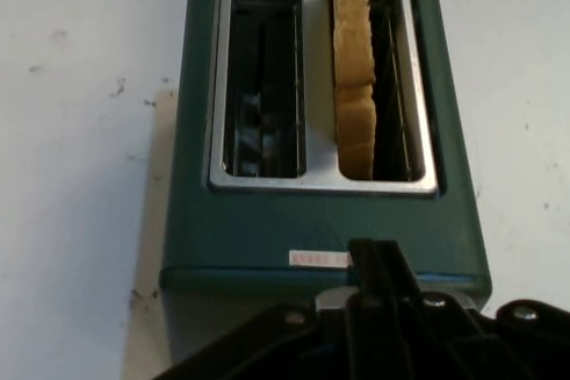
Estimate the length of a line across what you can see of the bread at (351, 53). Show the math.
Physical span ~ 1.5 cm
Edges: (332, 54), (372, 53)
Apparent span = sqrt((372 - 332)**2 + (54 - 53)**2) = 40 px
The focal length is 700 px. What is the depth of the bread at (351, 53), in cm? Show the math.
Distance = focal length * physical span / apparent span = 700 * 1.5 / 40 = 26.2 cm
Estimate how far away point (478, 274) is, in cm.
26.5
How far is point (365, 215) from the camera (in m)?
0.277
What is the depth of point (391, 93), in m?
0.338
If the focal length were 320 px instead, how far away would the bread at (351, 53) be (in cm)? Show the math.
Distance = focal length * physical span / apparent span = 320 * 1.5 / 40 = 12.0 cm
